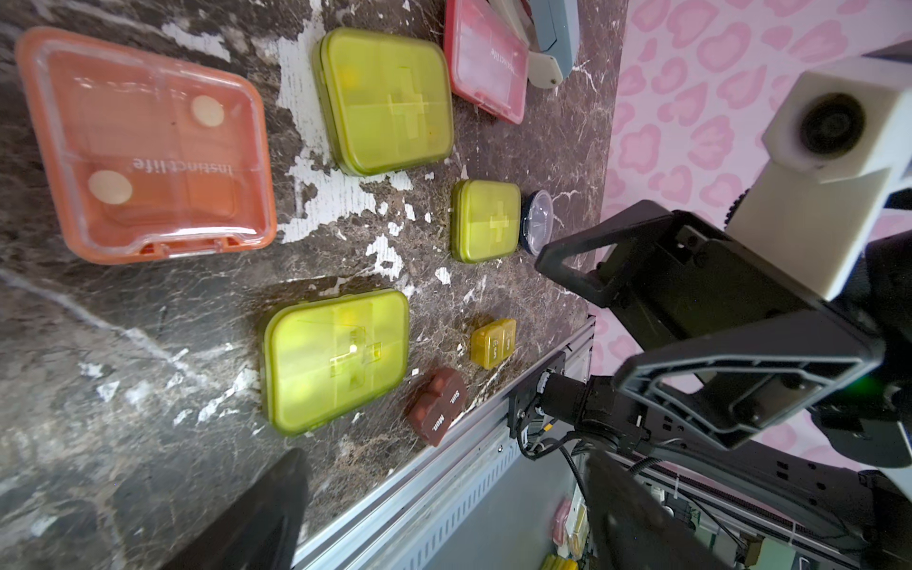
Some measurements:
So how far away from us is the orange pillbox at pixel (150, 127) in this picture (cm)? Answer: The camera is separated from the orange pillbox at pixel (150, 127) by 11.9 centimetres.
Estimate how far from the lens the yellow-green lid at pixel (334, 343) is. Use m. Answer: The yellow-green lid at pixel (334, 343) lies at roughly 0.186 metres from the camera.
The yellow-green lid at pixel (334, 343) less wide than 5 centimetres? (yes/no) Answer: No.
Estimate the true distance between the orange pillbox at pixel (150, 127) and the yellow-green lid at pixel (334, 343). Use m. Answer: A straight line from the orange pillbox at pixel (150, 127) to the yellow-green lid at pixel (334, 343) would be 0.119 metres long.
